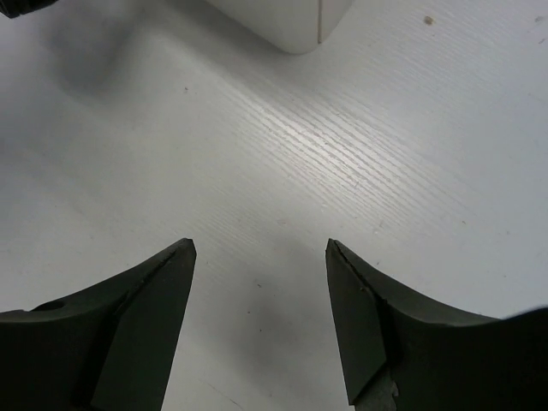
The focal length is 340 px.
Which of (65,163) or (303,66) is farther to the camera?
(65,163)

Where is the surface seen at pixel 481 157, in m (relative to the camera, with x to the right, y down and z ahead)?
(0.148, -0.038, 0.238)

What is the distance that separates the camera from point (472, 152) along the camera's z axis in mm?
238

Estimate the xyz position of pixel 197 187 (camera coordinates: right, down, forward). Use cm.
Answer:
(-6.0, -1.8, 26.4)

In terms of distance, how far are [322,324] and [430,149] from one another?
153 millimetres

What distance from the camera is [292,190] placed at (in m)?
0.255

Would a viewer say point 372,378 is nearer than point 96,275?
Yes

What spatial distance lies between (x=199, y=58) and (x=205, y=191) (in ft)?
0.340

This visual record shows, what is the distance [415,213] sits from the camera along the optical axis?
0.244m

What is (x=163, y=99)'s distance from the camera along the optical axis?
265 millimetres

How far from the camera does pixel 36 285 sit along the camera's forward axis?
28.4 centimetres

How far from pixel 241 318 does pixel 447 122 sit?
0.695 ft

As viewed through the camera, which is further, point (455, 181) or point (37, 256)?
point (37, 256)

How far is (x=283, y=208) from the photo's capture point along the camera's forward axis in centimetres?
25.6

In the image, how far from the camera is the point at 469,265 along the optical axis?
0.241m

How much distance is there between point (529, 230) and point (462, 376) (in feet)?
0.785

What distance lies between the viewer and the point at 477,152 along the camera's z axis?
238 millimetres

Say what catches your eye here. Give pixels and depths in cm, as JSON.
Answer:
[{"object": "organizer", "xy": [290, 25], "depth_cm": 21.2}]
